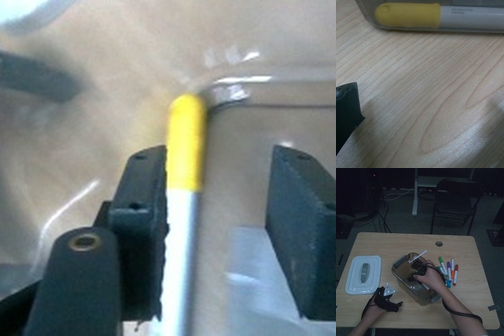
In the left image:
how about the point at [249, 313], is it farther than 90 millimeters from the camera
yes

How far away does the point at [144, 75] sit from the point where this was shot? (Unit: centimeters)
22 centimeters

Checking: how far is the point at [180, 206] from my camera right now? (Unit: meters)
0.18 meters

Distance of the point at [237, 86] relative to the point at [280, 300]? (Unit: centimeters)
11 centimeters

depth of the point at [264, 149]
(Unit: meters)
0.19 meters

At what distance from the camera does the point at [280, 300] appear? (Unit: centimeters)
18 centimeters

